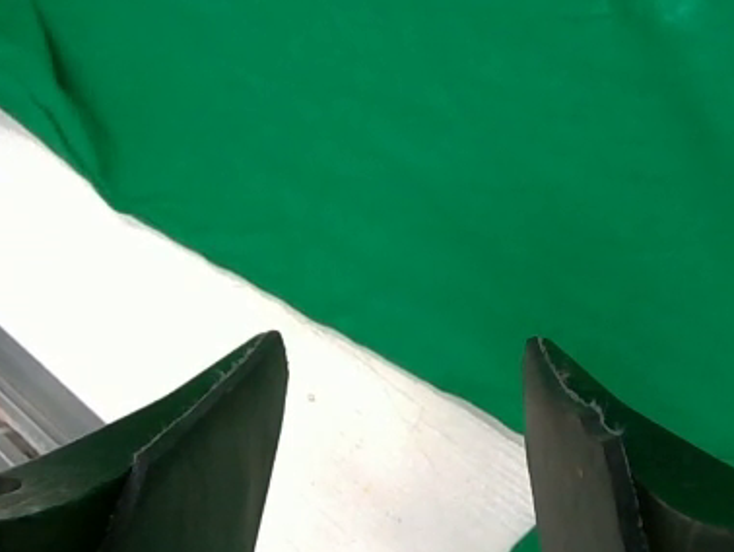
Input: The surface at (136, 148) — depth? Answer in inches.
Output: Depth: 13.1 inches.
Input: How far does the camera sit from the surface at (676, 508)? Answer in inches.
Output: Estimated at 2.7 inches.
Input: Looking at this photo, what's the depth of the surface at (639, 337)? Answer in inches.
Output: The surface at (639, 337) sits about 9.3 inches away.
Input: At what distance from the camera does the surface at (400, 249) appear? Answer in inches.
Output: Somewhere near 10.8 inches.
Input: What's the range from the camera to the surface at (331, 535)? Answer in inches.
Output: I'd say 11.4 inches.
Input: Which is at a greater distance from the camera, the surface at (523, 201) or the surface at (63, 100)?
Output: The surface at (63, 100) is more distant.
Input: distance the surface at (676, 508) and the surface at (63, 100)
Answer in inches.
Output: ~13.5 inches
Input: If I drew a straight line from the surface at (331, 535) to the surface at (523, 201), how long would it be? Answer in inches.
Output: It comes to 5.7 inches.
